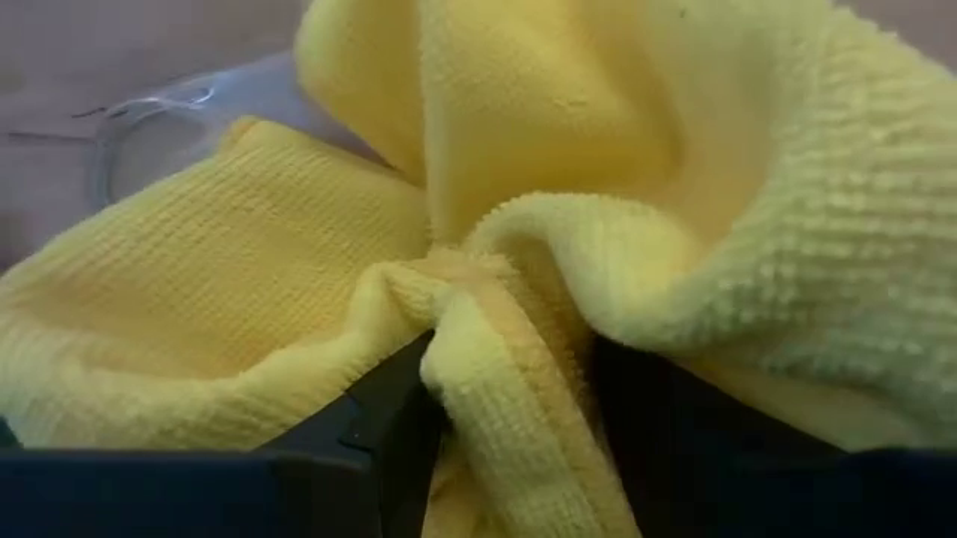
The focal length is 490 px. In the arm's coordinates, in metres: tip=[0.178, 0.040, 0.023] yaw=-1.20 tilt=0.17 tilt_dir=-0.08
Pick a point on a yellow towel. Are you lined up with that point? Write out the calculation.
Yellow towel: at (494, 256)
Spot straight below the gripper: (526, 357)
Offset right in the picture: about -0.009 m
Offset up in the picture: about 0.025 m
Picture right, in the arm's axes = (cos(yaw), sin(yaw)) = (cos(-1.20), sin(-1.20)) = (0.362, -0.932)
Picture up, in the arm's axes = (-sin(yaw), cos(yaw)) = (0.932, 0.362)
Move = offset right * picture right + offset up * picture up = -0.009 * (0.362, -0.932) + 0.025 * (0.932, 0.362) = (0.020, 0.017) m
New position = tip + move = (0.178, 0.040) + (0.020, 0.017) = (0.198, 0.057) m
Distance to move = sqrt(0.020^2 + 0.017^2) = 0.026 m
Lined up (within 0.02 m)? 0.026 >= 0.02, so no
